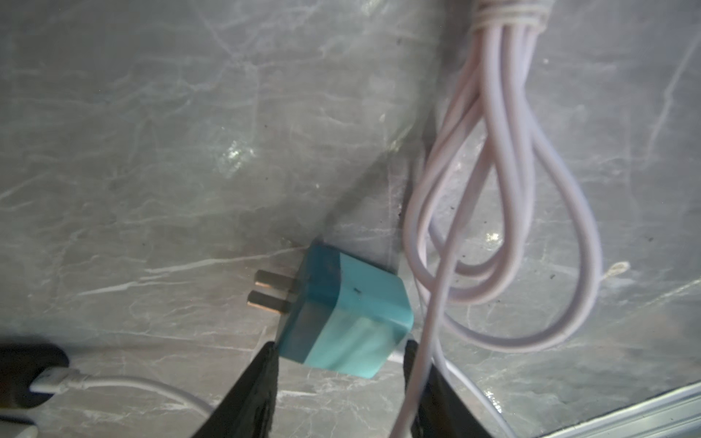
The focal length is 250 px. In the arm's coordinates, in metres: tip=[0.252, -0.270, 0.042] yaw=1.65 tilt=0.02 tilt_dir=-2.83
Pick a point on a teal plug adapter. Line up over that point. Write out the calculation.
Teal plug adapter: pixel (345, 310)
Where the gripper would land: (343, 353)
Error right in the picture ≈ 0.001 m
Error up in the picture ≈ 0.020 m
Picture right, in the arm's axes = (cos(yaw), sin(yaw)) = (cos(1.65), sin(1.65)) = (-0.079, 0.997)
Picture up, in the arm's axes = (-sin(yaw), cos(yaw)) = (-0.997, -0.079)
Move = error right * picture right + error up * picture up = 0.001 * (-0.079, 0.997) + 0.020 * (-0.997, -0.079) = (-0.020, -0.001) m
Target = tip + move = (0.252, -0.270) + (-0.020, -0.001) = (0.232, -0.271) m
Length of the move = sqrt((-0.020)^2 + (-0.001)^2) = 0.02002 m
Lined up already (within 0.02 m)? 0.02002 >= 0.02, so no
